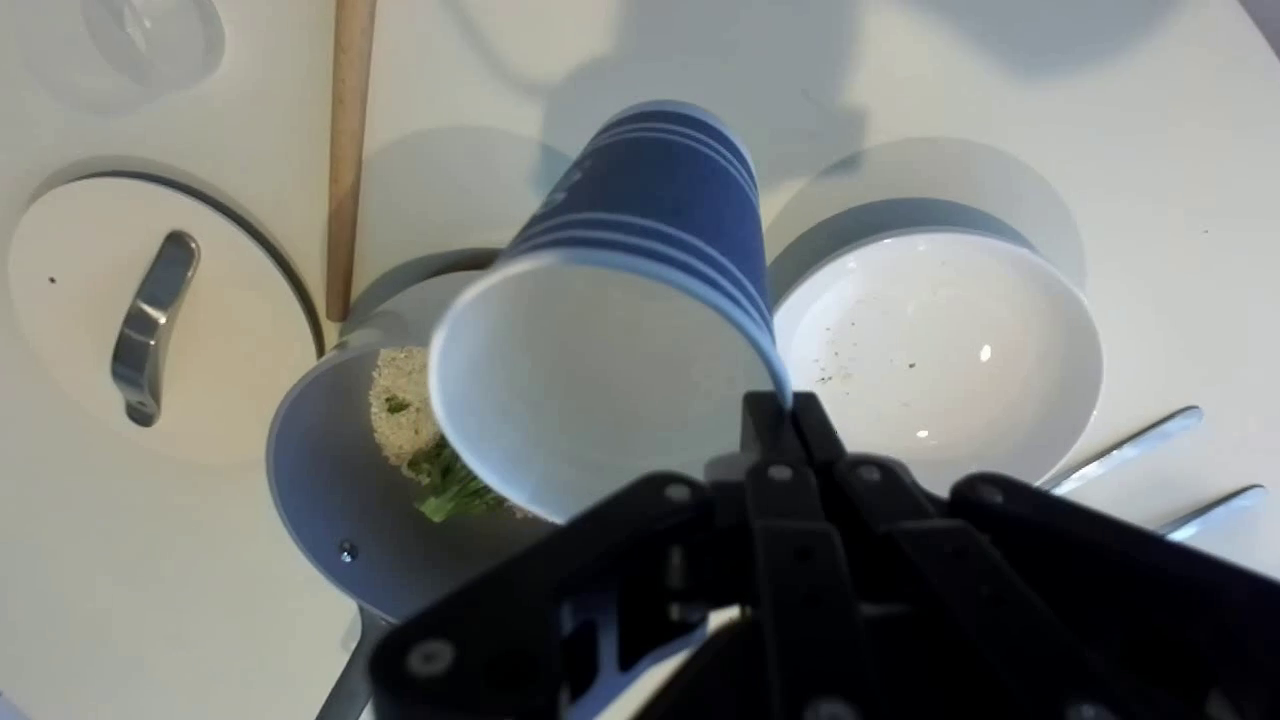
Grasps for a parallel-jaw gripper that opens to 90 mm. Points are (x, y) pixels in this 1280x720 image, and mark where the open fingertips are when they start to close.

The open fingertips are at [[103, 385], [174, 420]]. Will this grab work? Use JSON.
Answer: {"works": false, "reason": "slips"}

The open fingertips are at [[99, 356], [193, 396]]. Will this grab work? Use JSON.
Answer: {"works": true}

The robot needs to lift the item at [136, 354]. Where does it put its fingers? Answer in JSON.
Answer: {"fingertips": [[105, 312], [202, 360]]}

